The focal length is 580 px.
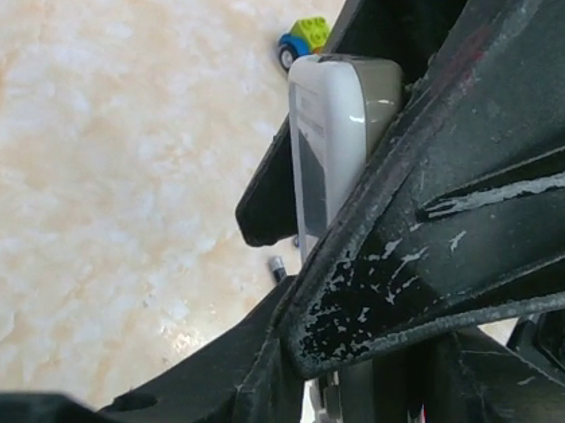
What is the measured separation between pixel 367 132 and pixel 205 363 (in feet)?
0.153

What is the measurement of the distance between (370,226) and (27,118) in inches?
15.93

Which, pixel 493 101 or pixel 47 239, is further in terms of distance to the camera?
pixel 47 239

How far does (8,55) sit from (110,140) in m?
0.094

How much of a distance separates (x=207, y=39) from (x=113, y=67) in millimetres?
95

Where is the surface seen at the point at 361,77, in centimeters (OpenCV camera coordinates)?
(1.4, -2.3, 10.1)

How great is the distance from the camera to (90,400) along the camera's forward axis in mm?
380

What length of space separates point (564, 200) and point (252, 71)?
47.5 cm

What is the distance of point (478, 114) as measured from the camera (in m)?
0.090

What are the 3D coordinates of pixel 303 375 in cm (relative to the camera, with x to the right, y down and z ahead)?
(0.4, 2.9, 10.4)

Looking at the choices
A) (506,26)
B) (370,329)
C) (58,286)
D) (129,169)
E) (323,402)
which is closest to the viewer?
(506,26)

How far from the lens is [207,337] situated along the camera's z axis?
16.79 inches

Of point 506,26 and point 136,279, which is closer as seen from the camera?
point 506,26

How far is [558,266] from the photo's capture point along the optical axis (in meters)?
0.101

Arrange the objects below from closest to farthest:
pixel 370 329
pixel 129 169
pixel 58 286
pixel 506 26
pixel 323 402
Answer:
pixel 506 26
pixel 370 329
pixel 323 402
pixel 58 286
pixel 129 169

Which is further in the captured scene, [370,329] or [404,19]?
[404,19]

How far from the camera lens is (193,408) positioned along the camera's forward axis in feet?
0.241

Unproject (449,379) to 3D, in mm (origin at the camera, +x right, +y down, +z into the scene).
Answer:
(25, 25, 83)

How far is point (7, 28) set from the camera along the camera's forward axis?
46.7 centimetres

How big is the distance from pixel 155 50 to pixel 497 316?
46.5 centimetres

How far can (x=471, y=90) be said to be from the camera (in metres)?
0.088

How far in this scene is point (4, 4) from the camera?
0.474 m

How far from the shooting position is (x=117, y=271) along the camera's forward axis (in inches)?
16.59
